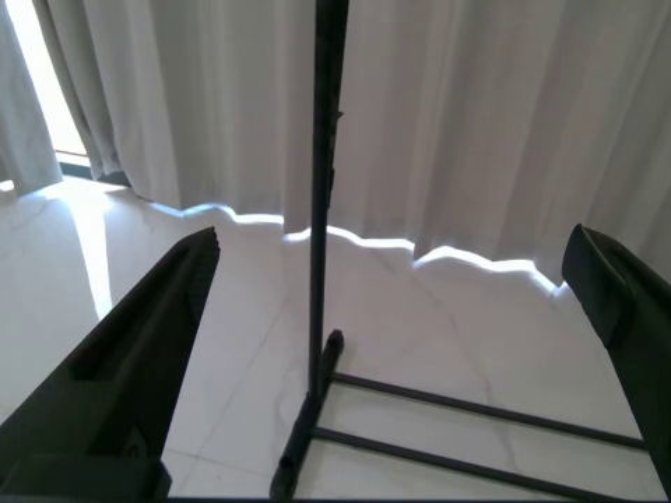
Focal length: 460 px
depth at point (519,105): 113.0 cm.
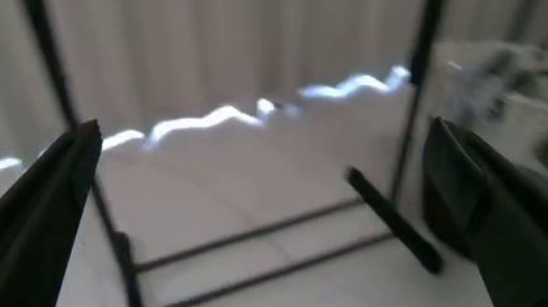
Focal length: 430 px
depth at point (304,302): 102.6 cm.
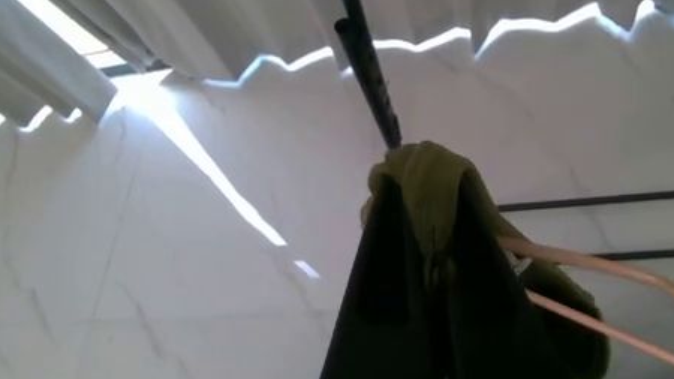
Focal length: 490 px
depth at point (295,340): 119.1 cm.
